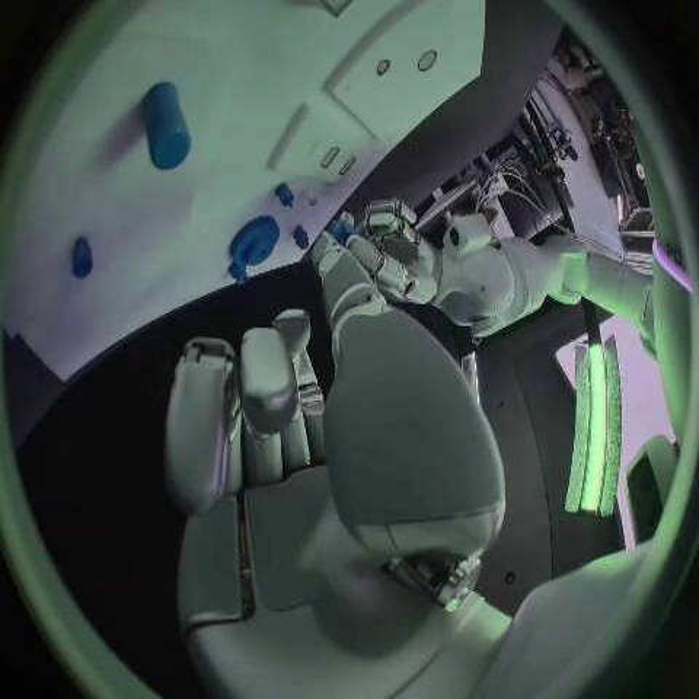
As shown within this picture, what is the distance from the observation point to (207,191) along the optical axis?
0.357 feet

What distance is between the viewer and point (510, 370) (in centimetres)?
188.8

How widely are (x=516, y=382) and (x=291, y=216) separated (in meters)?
2.57

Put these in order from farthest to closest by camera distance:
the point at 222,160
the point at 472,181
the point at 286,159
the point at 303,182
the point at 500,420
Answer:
the point at 500,420, the point at 472,181, the point at 303,182, the point at 286,159, the point at 222,160

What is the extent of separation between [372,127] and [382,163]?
95 mm

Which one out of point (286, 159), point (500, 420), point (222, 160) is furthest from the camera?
point (500, 420)

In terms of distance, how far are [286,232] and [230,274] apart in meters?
0.09

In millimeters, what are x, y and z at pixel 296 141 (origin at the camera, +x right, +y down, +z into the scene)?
(-37, -129, 119)

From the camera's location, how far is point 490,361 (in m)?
2.22

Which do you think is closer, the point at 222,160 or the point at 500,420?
the point at 222,160

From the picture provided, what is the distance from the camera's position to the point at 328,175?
0.19m

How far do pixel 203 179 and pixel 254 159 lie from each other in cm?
4.1

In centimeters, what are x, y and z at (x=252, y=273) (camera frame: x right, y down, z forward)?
(-14.1, -9.3, 27.7)

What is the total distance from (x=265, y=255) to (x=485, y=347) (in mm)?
3116

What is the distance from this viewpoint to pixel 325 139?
5.28 inches

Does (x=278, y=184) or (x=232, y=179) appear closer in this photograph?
(x=232, y=179)

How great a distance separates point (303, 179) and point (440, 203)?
60.83 inches

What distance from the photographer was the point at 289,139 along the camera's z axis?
0.12 m

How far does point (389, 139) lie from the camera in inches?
7.42

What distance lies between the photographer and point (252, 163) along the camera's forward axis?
11.9 cm

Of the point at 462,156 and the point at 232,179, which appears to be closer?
the point at 232,179

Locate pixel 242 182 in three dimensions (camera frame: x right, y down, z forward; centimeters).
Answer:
(-8.4, -11.0, 12.9)

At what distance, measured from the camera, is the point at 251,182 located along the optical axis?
136mm
